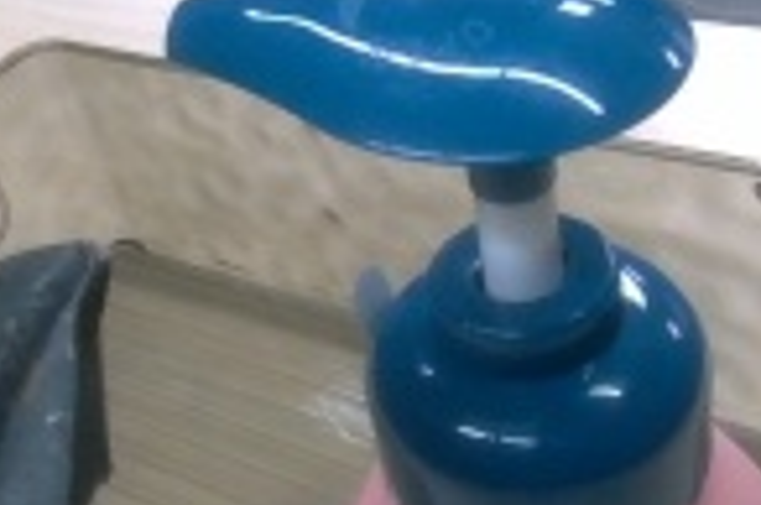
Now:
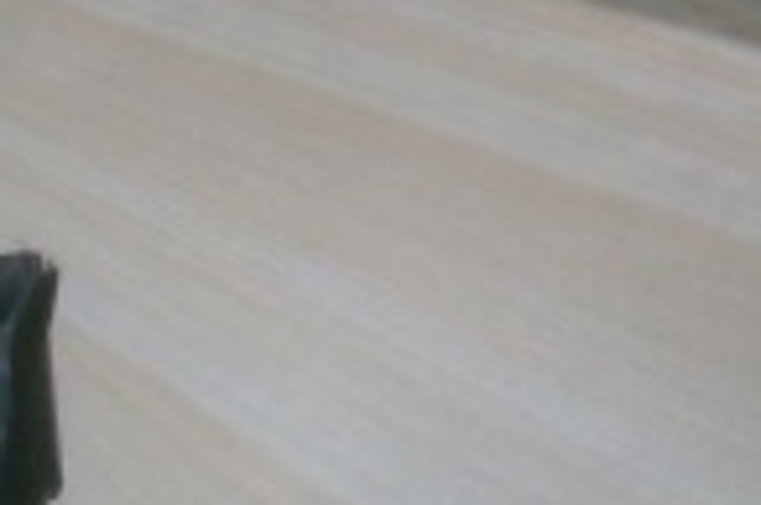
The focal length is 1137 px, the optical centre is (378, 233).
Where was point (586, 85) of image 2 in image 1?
out of view
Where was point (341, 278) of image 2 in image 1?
out of view
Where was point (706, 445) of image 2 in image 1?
out of view
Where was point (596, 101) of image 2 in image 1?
out of view
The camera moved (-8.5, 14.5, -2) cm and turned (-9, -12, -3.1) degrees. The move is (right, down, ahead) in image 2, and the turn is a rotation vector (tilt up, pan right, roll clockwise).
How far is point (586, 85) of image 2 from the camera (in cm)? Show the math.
Match in image 1: out of view, so can't triangulate
Depth: about 24.8 cm
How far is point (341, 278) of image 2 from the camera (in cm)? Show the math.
Match in image 1: out of view, so can't triangulate
Depth: about 22.8 cm
